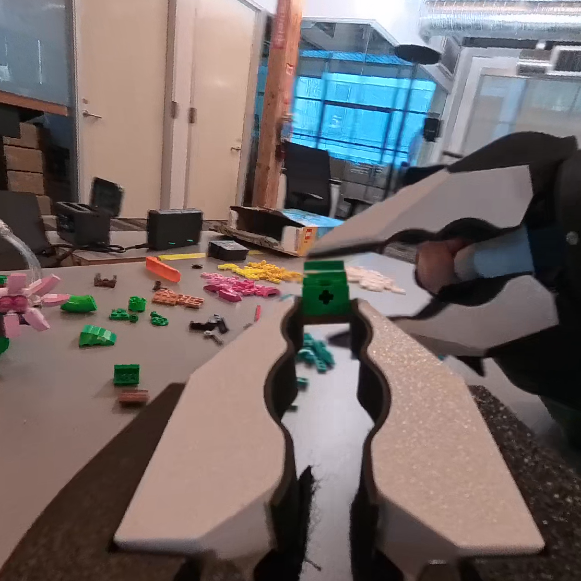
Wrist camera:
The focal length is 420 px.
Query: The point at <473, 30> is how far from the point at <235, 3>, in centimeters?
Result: roughly 272.8 centimeters
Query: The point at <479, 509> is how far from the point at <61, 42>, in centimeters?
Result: roughly 466.2 centimeters
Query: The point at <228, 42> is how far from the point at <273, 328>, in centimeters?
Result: roughly 571.0 centimeters
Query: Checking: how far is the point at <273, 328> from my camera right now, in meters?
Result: roughly 0.114 meters
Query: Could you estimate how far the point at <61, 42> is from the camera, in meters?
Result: roughly 3.876 meters
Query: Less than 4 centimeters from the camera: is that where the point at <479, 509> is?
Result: no
